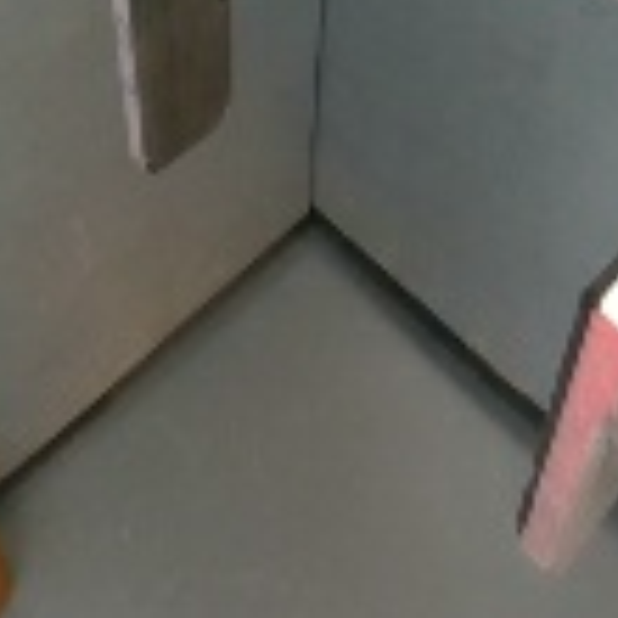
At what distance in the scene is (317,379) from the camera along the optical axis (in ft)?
1.225

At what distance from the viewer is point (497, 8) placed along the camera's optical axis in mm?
382

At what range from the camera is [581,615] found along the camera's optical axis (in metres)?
0.314

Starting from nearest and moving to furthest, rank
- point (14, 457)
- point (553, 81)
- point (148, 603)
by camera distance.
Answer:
point (148, 603), point (14, 457), point (553, 81)

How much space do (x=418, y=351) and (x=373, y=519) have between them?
70 millimetres

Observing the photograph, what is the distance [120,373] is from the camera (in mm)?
362

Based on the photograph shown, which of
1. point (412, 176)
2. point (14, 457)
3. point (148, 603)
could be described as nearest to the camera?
point (148, 603)

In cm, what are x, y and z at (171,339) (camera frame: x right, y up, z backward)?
(-6.0, -1.1, -38.3)

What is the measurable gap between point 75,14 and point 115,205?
5.7cm

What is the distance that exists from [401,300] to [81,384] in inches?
5.61

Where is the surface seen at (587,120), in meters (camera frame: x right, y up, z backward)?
(0.109, 0.054, -0.358)

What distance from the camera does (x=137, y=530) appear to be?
331 millimetres

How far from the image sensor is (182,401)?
0.366 meters

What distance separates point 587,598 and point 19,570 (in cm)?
21.1

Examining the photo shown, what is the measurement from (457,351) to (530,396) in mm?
38

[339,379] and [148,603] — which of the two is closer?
[148,603]

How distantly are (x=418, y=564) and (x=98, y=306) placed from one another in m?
0.149

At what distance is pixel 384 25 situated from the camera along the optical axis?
16.05 inches

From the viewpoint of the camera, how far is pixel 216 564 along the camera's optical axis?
323 mm

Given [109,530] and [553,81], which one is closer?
[109,530]

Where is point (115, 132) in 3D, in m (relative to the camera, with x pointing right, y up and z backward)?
(-0.079, 0.053, -0.367)

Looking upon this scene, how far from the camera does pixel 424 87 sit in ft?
1.297

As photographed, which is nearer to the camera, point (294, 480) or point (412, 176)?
point (294, 480)
